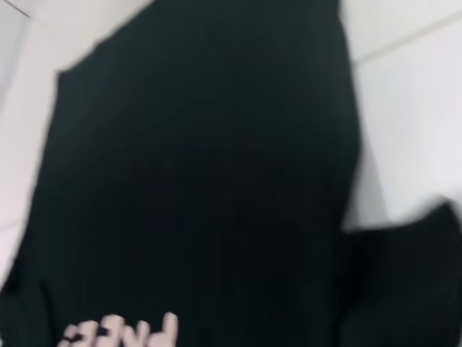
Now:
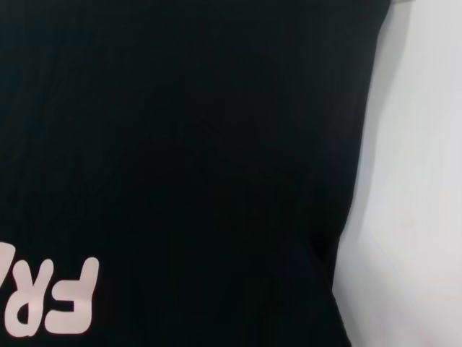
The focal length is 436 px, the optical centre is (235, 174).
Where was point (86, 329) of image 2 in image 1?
out of view
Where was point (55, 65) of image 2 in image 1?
[132, 176]
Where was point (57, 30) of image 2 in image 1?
[130, 151]
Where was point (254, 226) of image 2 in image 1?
[272, 262]
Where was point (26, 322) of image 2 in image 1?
out of view
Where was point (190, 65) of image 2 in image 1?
[217, 153]
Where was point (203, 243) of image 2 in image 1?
[239, 283]
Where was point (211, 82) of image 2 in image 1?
[232, 161]
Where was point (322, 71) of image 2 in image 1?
[304, 134]
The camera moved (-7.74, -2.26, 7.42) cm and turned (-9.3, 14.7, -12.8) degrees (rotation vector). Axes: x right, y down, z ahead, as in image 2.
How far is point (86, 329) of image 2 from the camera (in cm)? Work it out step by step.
Same point in image 1: out of view, so can't triangulate
Depth ≈ 26.8 cm
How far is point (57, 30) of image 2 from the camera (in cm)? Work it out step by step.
Same point in image 1: (130, 151)
Lens distortion: small
With the camera's turn undone = (130, 151) rotated by (9.3, -14.7, 12.8) degrees = (14, 33)
Parallax in x = 14 - 57 = -43 px
Pixels from centre = 14 - 235 = -221 px
Depth = (focal length * move right - pixels from centre * move ahead) / parallax = (436 * (-7.74) - (-221) * 7.42) / (-43) = (-3374.64 - (-1639.82)) / (-43) = -1734.82 / (-43) = 40.3 cm
